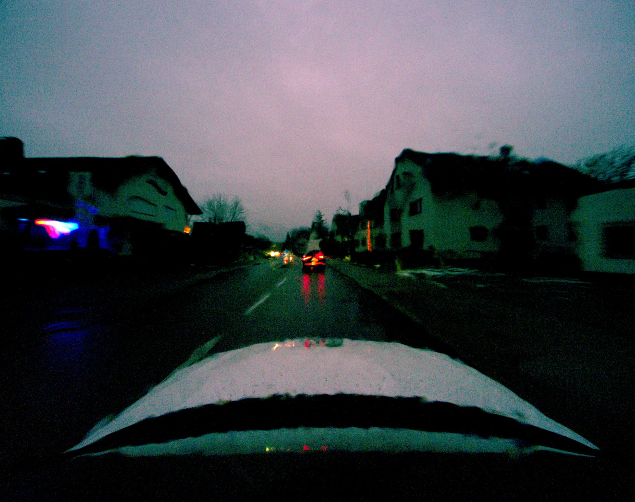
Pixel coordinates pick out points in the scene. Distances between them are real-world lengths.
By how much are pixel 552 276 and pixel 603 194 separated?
399 centimetres

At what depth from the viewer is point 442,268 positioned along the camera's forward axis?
14191 mm

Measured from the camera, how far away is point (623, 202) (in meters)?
9.62

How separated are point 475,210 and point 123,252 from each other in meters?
29.6

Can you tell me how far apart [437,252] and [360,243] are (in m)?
21.3

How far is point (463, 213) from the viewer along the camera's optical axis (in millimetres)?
19564

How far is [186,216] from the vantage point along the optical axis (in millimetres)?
31156

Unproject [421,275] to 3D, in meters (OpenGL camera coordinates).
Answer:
(4.98, -1.28, -11.89)

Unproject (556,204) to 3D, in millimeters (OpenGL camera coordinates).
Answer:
(20466, 3882, -20688)

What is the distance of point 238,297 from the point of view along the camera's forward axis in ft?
26.0

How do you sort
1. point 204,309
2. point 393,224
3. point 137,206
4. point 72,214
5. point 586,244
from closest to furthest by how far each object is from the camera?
point 204,309 → point 586,244 → point 72,214 → point 137,206 → point 393,224

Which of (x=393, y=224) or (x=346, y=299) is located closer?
(x=346, y=299)

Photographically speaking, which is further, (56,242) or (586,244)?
(56,242)

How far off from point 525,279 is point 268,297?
10.7 m

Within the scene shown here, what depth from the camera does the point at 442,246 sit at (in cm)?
1930

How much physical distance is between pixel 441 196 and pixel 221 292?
1794 cm

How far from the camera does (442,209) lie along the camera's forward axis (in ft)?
63.4

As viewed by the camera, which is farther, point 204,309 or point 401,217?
point 401,217

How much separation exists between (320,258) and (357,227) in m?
25.7

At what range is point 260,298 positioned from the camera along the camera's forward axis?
767 centimetres

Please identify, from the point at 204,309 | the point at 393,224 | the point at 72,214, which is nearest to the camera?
the point at 204,309

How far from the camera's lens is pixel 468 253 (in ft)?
64.3

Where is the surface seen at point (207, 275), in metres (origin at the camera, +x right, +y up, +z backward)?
(-7.61, -1.70, -15.73)
